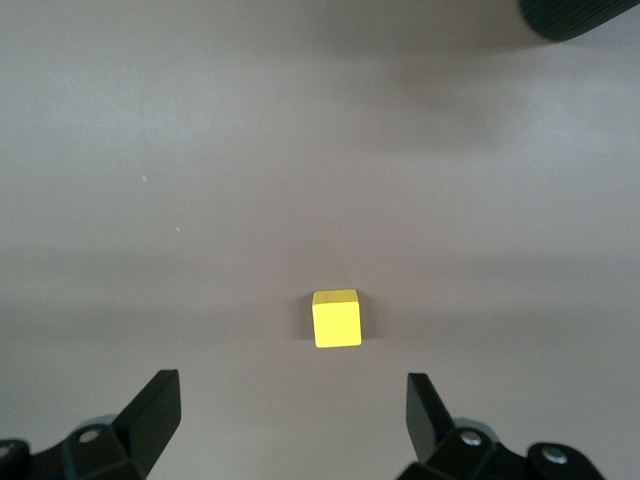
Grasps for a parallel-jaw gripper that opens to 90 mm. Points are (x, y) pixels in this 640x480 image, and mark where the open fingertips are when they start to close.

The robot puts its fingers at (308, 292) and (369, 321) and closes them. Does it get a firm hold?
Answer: Yes

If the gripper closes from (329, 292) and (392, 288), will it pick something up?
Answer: No

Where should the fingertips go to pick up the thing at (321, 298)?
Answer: [[306, 316], [367, 312]]

